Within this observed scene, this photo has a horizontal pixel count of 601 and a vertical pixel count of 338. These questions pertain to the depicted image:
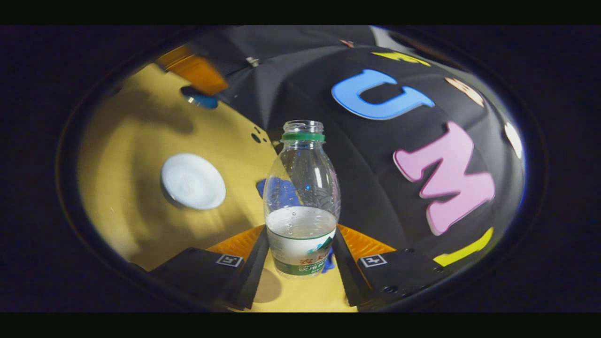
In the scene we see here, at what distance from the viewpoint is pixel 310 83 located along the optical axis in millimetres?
486

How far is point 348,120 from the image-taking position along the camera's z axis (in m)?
0.473

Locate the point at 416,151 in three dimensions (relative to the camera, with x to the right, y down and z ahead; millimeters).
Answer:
(390, -109, 338)

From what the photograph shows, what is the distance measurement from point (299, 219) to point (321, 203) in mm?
21

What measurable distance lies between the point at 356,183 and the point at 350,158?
10.0cm

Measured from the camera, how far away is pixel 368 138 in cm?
43.6

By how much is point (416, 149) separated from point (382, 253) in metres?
0.461

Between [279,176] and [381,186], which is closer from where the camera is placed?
[279,176]

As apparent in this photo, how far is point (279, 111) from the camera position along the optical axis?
57.4 cm

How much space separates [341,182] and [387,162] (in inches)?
7.14

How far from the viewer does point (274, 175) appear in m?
0.108

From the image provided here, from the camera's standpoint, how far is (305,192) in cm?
10.1

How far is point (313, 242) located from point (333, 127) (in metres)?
0.509

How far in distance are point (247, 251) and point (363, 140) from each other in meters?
0.495

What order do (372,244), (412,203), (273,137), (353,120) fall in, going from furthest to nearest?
(273,137) > (353,120) > (412,203) > (372,244)

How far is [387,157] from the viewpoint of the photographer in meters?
0.402

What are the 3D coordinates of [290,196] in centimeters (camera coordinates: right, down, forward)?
(-0.8, 1.3, 10.2)

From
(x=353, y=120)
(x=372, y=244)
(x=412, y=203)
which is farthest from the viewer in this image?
(x=353, y=120)

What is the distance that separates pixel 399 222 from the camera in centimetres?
36.1

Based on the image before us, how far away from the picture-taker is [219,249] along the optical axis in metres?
0.081

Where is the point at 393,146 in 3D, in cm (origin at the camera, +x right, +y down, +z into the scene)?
(31.3, -13.1, 38.7)

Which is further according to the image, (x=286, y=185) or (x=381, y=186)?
(x=381, y=186)

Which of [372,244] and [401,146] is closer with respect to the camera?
[372,244]
